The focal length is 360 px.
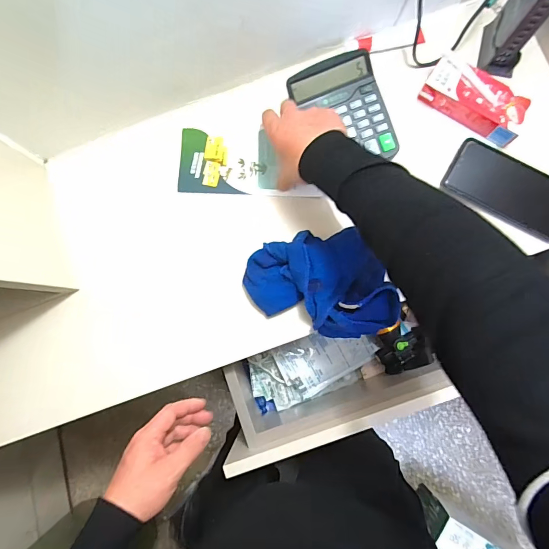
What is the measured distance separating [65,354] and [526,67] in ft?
2.618

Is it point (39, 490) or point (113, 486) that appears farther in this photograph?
point (39, 490)

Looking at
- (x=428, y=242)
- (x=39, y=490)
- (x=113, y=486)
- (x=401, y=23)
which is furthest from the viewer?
(x=39, y=490)

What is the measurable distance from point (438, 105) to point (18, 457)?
137.2 cm

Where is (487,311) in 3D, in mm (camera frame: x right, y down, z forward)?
(134, 23, 229)

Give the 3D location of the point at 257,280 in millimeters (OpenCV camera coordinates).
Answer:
(-23, 8, 490)

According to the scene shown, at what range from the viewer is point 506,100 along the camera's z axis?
46.7cm

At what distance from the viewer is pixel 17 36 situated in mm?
433

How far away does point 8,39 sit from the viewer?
0.428 m

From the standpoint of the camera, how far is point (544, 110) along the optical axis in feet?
1.590

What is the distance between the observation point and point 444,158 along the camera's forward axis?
1.800 feet

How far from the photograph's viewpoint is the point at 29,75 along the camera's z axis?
0.456 meters

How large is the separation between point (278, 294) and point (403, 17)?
428 mm

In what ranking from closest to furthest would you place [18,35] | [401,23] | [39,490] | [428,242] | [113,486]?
[428,242] < [113,486] < [18,35] < [401,23] < [39,490]

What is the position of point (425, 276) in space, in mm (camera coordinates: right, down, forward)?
(113, 1, 274)

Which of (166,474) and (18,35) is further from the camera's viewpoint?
(18,35)

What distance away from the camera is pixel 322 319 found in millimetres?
457

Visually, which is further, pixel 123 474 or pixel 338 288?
pixel 338 288

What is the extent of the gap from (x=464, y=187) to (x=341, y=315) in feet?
1.111

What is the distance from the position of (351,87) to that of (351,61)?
3.3 cm

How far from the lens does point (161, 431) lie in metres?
0.401

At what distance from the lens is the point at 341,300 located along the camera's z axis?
453 millimetres

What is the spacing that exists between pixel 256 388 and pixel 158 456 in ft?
0.825
